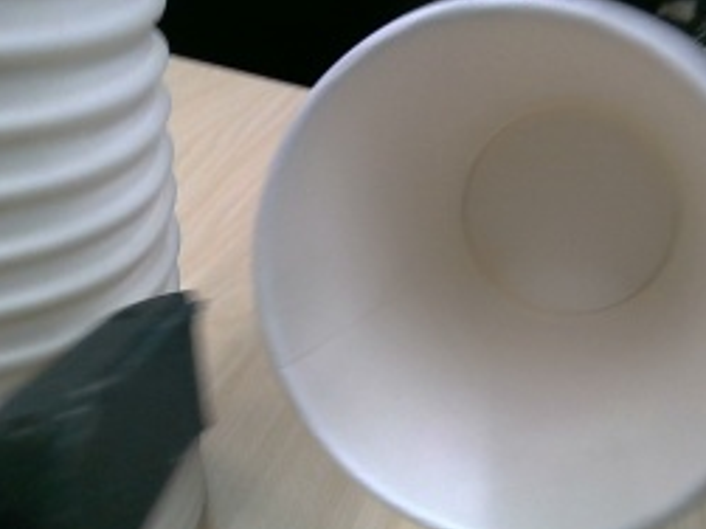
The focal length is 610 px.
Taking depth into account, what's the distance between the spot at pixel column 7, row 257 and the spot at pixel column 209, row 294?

0.207 m

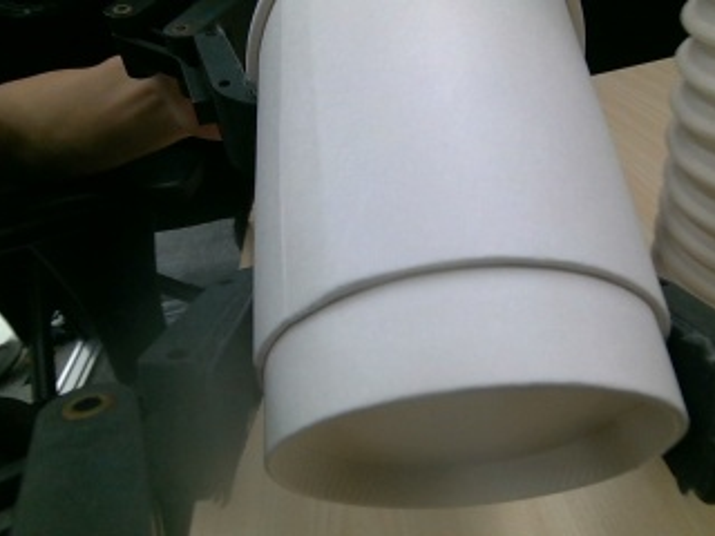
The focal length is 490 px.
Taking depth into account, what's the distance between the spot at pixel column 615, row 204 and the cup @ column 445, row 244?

0.031 m

